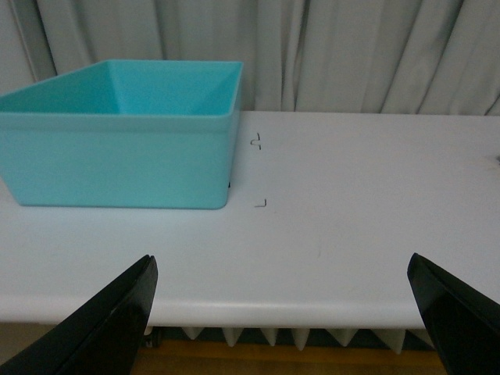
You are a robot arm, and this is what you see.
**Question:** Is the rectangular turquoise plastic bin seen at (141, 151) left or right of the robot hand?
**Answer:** Left

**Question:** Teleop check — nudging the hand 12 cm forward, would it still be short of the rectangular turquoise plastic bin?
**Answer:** Yes

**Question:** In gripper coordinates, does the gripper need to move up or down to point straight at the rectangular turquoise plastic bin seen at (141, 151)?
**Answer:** Down

